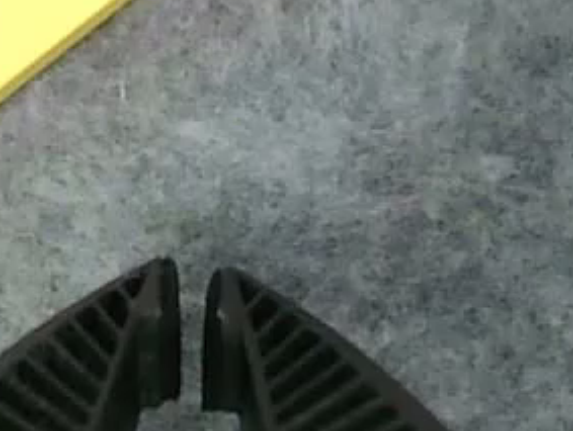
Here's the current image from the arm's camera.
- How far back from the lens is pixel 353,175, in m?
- 0.147 metres
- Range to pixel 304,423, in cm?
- 10.1 centimetres
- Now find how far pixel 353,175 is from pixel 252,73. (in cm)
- 2.3 centimetres
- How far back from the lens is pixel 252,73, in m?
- 0.146 metres
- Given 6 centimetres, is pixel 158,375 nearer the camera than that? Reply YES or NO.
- NO
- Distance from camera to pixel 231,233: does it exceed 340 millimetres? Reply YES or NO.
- NO
